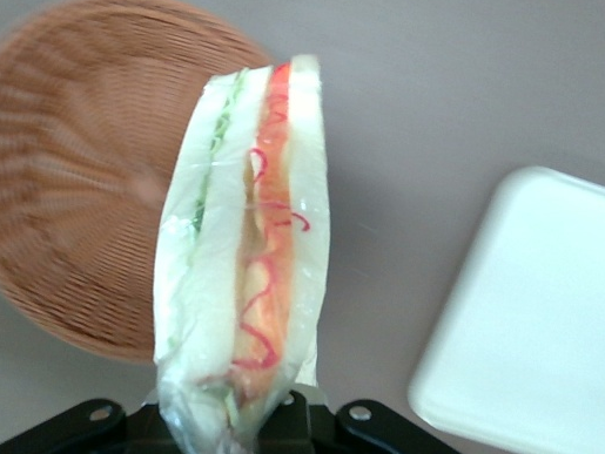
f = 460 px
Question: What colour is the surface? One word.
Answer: Grey

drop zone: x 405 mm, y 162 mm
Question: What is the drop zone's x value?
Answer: The drop zone's x value is 405 mm.

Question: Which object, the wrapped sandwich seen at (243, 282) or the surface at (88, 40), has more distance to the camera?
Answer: surface at (88, 40)

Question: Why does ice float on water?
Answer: Ice floats because it is less dense than liquid water.

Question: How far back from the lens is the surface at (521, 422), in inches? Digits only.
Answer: 18.1

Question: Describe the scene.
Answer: A gripper at the bottom of the view is at a sandwich in clear plastic wrap, with white bread and red and green fillings. Behind it on the left is a round brown woven basket, and a white rounded-corner object lies on the right. Everything is over a plain grey surface.

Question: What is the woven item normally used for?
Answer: Holding or carrying things

